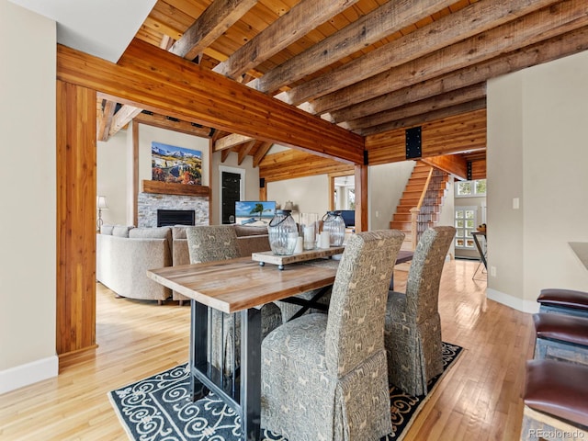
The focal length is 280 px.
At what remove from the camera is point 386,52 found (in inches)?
118

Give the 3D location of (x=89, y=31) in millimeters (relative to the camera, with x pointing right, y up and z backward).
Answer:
(-1436, 1326, -1987)

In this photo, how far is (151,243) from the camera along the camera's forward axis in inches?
135

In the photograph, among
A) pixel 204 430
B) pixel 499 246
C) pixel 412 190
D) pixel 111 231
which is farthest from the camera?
pixel 412 190

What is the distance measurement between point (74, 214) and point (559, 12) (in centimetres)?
434

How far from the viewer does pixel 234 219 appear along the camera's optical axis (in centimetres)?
834

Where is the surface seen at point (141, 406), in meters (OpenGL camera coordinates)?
(-0.86, -1.05, -1.59)

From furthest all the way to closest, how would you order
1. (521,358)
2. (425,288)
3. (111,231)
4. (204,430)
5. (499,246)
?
(111,231), (499,246), (521,358), (425,288), (204,430)

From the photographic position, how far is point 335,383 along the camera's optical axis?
44.6 inches

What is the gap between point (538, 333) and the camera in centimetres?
132

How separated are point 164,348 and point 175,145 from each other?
559cm

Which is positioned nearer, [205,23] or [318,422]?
[318,422]

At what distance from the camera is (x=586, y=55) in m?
2.85

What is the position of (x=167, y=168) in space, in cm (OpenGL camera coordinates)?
(-295, 121, -661)

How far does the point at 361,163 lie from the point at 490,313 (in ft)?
11.1

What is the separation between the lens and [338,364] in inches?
44.6

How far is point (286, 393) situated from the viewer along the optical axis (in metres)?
1.31

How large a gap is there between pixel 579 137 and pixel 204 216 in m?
6.85

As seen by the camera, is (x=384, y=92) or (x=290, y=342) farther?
(x=384, y=92)

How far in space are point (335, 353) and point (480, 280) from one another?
181 inches

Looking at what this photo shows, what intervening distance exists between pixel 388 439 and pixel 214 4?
127 inches

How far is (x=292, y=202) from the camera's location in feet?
28.9

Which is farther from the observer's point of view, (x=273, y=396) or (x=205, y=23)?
(x=205, y=23)
